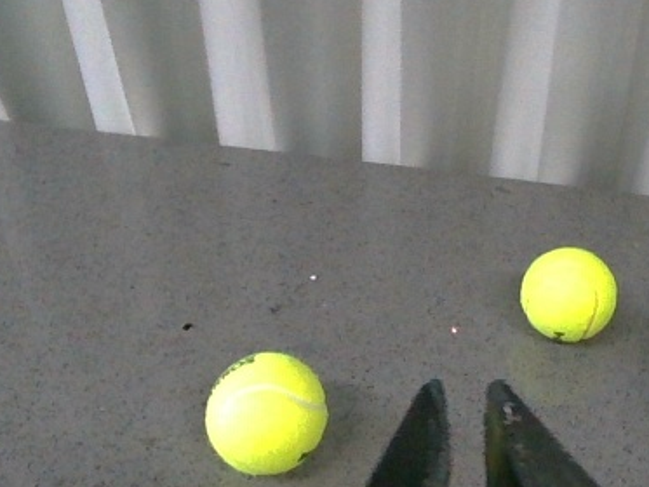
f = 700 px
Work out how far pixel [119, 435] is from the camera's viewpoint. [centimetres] 42.7
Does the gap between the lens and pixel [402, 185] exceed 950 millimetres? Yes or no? no
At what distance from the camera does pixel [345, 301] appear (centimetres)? 52.6
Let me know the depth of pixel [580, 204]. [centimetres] 64.3
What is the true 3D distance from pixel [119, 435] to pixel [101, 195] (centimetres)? 30.6
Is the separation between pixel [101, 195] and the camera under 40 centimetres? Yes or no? no
